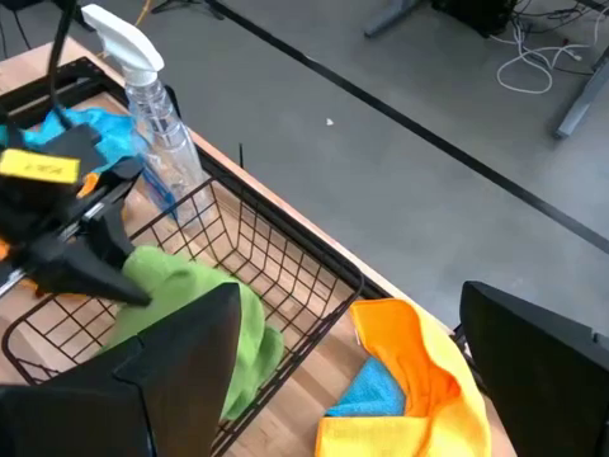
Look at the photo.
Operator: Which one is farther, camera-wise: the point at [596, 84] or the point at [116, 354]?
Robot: point at [596, 84]
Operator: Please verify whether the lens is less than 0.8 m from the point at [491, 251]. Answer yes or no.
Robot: No
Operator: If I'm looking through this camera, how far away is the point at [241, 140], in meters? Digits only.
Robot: 1.92
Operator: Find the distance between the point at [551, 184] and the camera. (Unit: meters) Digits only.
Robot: 1.94
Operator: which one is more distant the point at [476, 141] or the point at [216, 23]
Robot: point at [216, 23]
